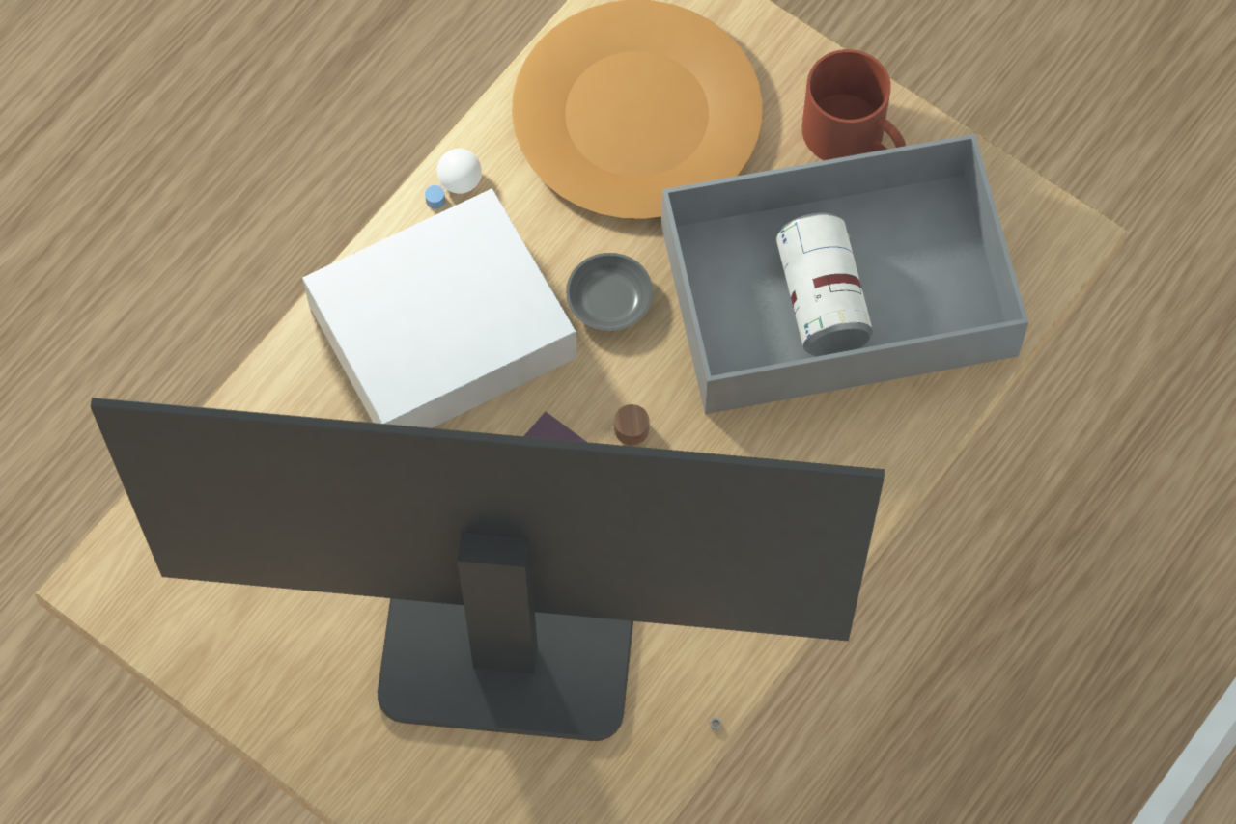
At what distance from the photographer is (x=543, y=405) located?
2687 millimetres

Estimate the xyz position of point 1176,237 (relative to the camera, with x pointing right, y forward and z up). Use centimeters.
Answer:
(71.3, 368.8, 22.2)

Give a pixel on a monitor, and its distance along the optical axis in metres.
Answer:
(497, 547), 2.331 metres

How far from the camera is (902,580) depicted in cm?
350.3

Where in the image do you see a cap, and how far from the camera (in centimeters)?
(435, 197), 275.8 centimeters

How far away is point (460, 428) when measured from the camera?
2.68 metres

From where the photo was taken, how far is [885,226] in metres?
2.76

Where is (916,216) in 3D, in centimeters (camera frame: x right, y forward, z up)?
(28.6, 276.2, 18.7)

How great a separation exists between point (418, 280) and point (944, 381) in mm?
499

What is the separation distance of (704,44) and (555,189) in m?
0.22

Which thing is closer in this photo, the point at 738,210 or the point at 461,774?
the point at 461,774

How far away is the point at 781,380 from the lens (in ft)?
8.68

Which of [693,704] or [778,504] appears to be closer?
[778,504]

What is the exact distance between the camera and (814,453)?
2667 mm

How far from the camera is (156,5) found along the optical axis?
382.9 centimetres

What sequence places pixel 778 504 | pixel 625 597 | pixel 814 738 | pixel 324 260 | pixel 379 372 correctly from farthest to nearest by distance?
1. pixel 324 260
2. pixel 814 738
3. pixel 379 372
4. pixel 625 597
5. pixel 778 504

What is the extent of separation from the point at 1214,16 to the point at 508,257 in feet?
4.89

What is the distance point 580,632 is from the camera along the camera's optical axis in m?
2.59

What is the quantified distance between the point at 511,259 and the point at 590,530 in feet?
1.48
